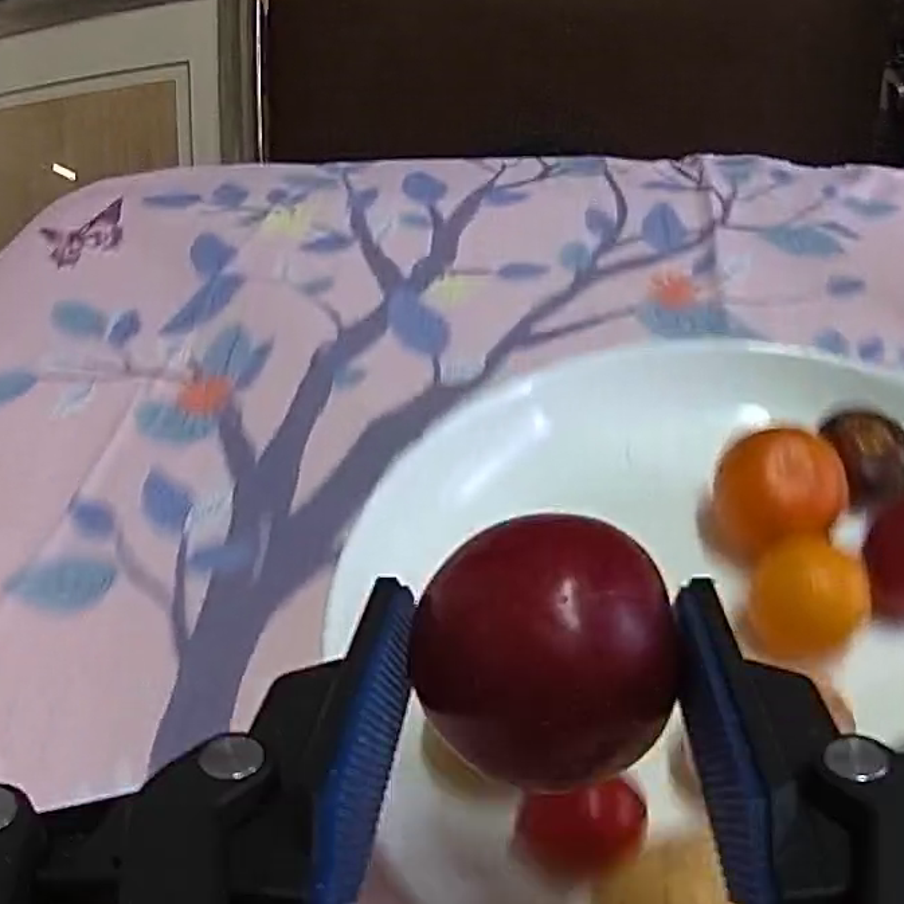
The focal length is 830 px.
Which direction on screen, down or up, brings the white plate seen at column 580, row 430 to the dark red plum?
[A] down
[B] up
A
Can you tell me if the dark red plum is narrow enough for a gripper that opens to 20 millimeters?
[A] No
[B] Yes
A
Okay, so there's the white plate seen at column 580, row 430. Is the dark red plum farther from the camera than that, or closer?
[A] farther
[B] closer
B
